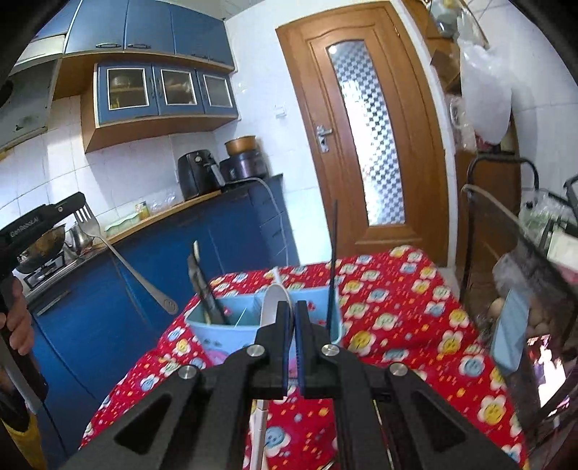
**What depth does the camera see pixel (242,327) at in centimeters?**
22.3 centimeters

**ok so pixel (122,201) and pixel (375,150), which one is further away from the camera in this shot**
pixel (375,150)

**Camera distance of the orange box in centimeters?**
orange box not visible

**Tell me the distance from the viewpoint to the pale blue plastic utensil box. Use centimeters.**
22.7 centimeters

